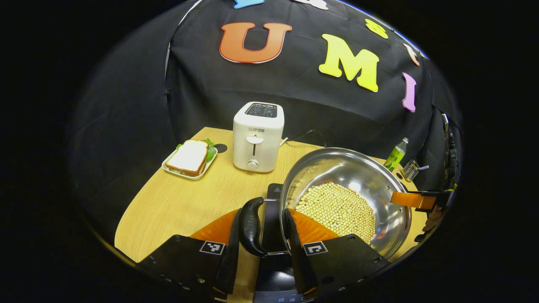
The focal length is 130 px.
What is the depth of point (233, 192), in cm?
28.6
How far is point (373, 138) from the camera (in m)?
0.568
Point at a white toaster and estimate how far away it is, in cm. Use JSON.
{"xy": [259, 119], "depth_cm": 27.9}
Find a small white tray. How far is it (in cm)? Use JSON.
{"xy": [174, 171], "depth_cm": 27.3}
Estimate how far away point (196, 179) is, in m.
0.286
